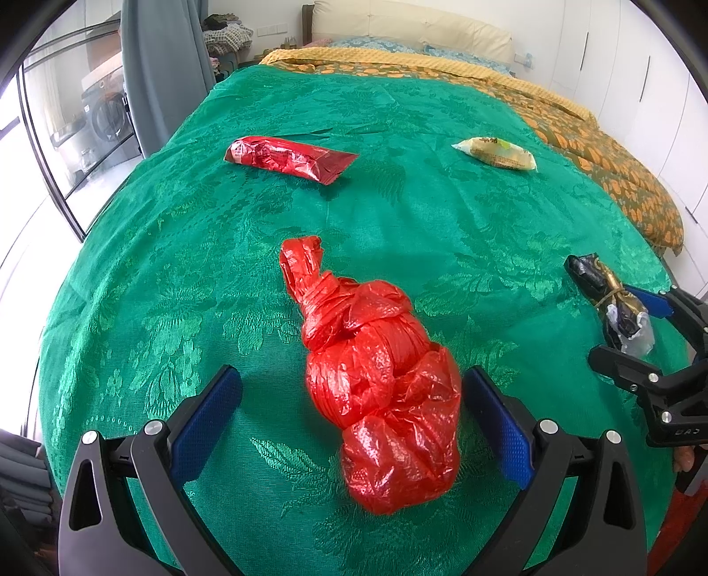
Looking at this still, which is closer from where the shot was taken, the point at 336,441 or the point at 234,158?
the point at 336,441

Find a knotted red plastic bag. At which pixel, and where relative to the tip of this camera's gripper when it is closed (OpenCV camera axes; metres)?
(376, 380), offset (0.007, -0.009, -0.050)

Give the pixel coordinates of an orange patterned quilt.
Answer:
(597, 146)

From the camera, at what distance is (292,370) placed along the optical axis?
0.114 meters

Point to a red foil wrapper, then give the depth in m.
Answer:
(288,158), 0.190 m

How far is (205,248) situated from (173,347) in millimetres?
70

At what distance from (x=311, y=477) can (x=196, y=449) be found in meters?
0.045

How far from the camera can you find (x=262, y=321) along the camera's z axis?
12.7cm

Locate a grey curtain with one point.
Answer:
[163,75]

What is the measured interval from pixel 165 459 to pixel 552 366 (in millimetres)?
171

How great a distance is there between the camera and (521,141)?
33.1 cm

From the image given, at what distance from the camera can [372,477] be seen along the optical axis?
0.066 m

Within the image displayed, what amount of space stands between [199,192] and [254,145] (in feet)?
0.206

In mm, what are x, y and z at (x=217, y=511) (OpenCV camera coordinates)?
(-55, 87, 73)

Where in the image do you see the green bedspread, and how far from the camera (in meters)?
(442, 221), 0.178 meters

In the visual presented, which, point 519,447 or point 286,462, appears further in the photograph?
point 286,462

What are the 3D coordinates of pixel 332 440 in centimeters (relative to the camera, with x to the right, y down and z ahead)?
(-0.8, 5.7, 9.7)

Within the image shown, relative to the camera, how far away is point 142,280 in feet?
0.457

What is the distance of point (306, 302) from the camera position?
4.21 inches

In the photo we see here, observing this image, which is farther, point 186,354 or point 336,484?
point 186,354

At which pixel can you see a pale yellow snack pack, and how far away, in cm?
[495,153], 23.7 cm

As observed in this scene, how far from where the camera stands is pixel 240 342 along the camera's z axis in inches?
4.74

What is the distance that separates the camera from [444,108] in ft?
1.217
